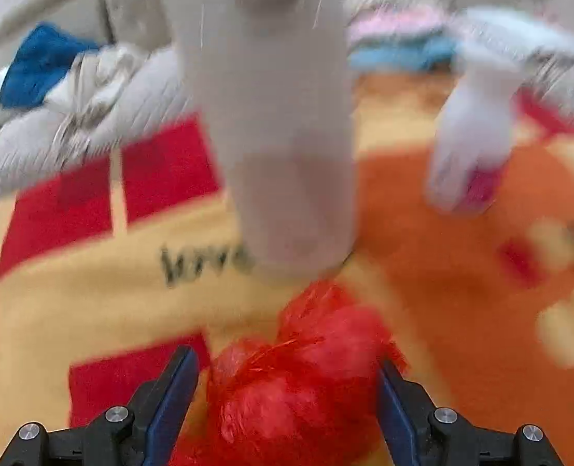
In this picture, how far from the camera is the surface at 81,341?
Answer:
14.5 centimeters
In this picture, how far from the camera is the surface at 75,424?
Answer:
11.3 centimeters
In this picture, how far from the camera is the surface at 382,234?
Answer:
17.2 centimeters
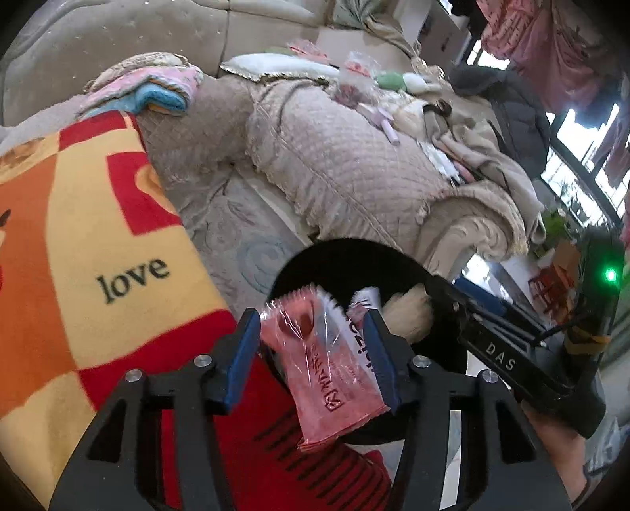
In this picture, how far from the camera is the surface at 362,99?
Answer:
92.8 centimeters
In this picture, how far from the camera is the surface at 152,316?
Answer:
12.7 centimeters
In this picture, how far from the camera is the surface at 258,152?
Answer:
98.2 centimeters
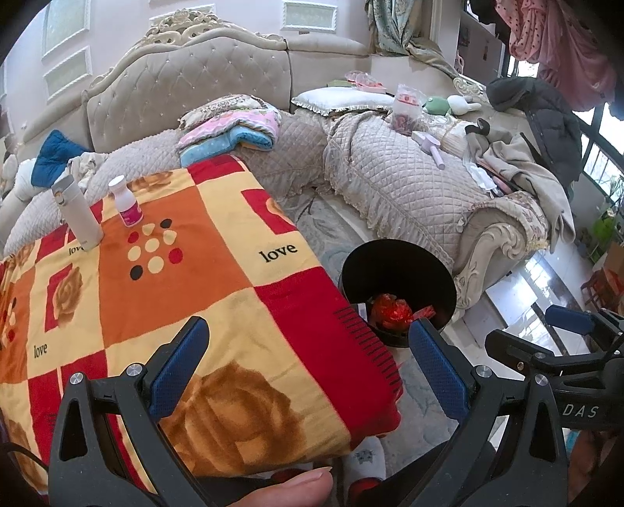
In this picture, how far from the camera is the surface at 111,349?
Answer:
23.9 centimeters
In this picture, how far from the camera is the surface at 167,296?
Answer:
30.8 centimeters
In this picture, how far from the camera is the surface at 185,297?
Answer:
30.9 centimeters
